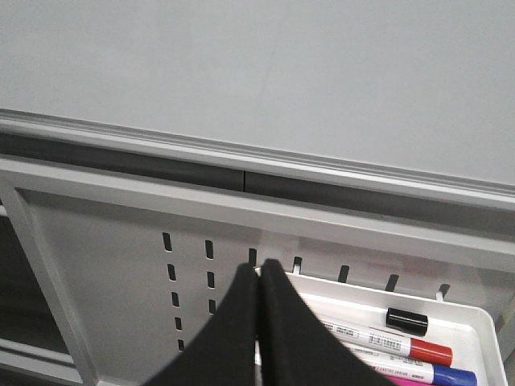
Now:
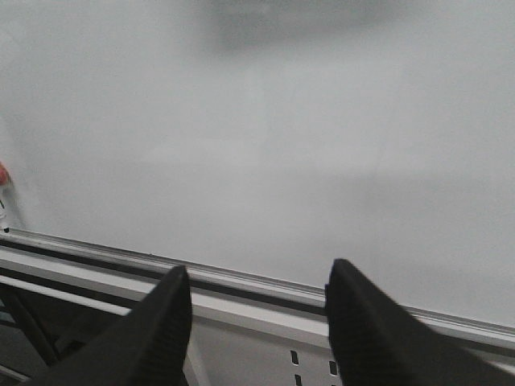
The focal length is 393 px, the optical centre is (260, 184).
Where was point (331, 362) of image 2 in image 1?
[208, 241]
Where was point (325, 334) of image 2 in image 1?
[199, 194]
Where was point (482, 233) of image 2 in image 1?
[370, 54]
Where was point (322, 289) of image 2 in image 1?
[198, 143]
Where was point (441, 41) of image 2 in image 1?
out of view
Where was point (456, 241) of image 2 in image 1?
[344, 67]
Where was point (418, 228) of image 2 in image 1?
[306, 50]
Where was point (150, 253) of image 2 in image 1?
out of view
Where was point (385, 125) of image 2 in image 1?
out of view
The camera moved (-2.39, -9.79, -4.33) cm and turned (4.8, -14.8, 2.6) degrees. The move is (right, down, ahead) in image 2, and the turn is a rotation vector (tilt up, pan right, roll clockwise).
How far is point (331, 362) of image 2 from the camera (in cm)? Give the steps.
Same point in image 1: (208, 241)
Lens distortion: small
Corrected for the turn = (208, 241) rotated by (-4.8, 14.8, -2.6) degrees = (314, 275)
Shift in y = 275 - 362 = -87 px
Pixels from centre = 275 - 184 = 91 px
Depth = (focal length × move down - pixels from centre × move ahead) / shift = (393 × (-9.79) - 91 × (-4.33)) / (-87) = (-3847.47 - (-394.03)) / (-87) = -3453.44 / (-87) = 39.7 cm
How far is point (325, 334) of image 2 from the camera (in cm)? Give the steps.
Same point in image 1: (199, 194)
Lens distortion: small
Corrected for the turn = (199, 194) rotated by (-4.8, 14.8, -2.6) degrees = (302, 228)
Shift in y = 228 - 334 = -106 px
Pixels from centre = 228 - 184 = 44 px
Depth = (focal length × move down - pixels from centre × move ahead) / shift = (393 × (-9.79) - 44 × (-4.33)) / (-106) = (-3847.47 - (-190.52)) / (-106) = -3656.95 / (-106) = 34.5 cm
